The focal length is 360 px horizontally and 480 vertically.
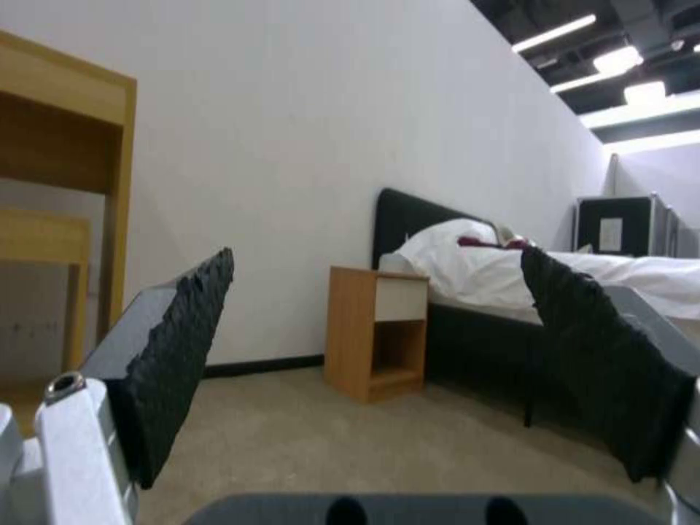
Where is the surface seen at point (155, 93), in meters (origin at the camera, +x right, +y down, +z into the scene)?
(-0.792, -0.513, 1.436)

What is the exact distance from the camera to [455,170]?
2661 millimetres

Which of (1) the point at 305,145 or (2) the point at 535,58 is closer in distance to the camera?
(1) the point at 305,145

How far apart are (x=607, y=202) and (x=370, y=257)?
10.773 ft

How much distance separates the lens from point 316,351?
1997mm

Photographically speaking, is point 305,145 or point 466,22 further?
point 466,22

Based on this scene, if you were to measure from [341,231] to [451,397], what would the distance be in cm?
89.9

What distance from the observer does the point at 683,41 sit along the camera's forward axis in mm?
5261

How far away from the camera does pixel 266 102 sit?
5.699 feet

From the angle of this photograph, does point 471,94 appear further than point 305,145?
Yes

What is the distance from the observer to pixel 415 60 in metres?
2.356

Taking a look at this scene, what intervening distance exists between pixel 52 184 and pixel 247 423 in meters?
0.876

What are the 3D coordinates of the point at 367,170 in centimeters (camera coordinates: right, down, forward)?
(10.2, -41.6, 215.2)

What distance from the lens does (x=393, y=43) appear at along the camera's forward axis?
2234 millimetres

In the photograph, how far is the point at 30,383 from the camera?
1.101 metres

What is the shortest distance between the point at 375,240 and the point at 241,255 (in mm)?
873

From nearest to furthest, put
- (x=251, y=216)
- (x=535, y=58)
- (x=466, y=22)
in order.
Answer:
(x=251, y=216)
(x=466, y=22)
(x=535, y=58)

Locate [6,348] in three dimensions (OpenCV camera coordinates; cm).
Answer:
(-114.1, 21.7, 117.3)

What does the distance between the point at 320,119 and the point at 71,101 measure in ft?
3.974

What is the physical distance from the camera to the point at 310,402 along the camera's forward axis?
4.897ft

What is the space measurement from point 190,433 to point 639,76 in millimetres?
7768

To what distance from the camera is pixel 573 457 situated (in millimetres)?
1253

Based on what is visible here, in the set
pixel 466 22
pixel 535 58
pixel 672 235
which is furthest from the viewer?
pixel 535 58
